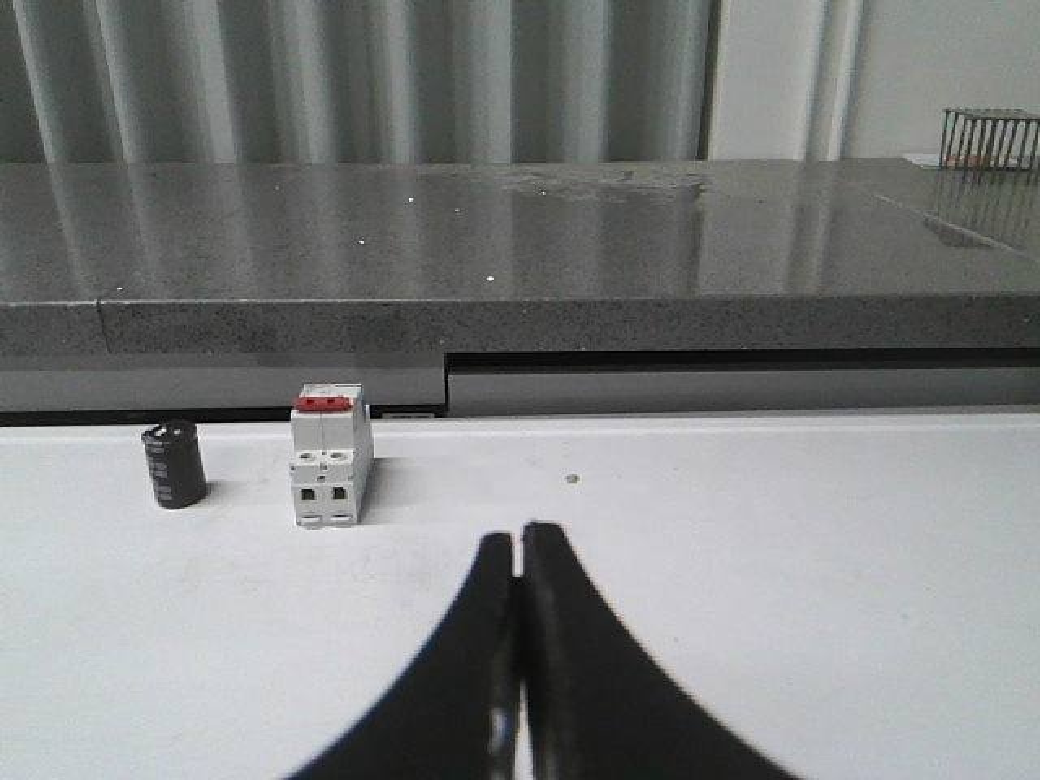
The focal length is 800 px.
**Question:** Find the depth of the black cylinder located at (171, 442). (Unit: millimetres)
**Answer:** 457 mm.

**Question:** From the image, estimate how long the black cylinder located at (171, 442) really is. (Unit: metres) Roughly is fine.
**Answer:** 0.05 m.

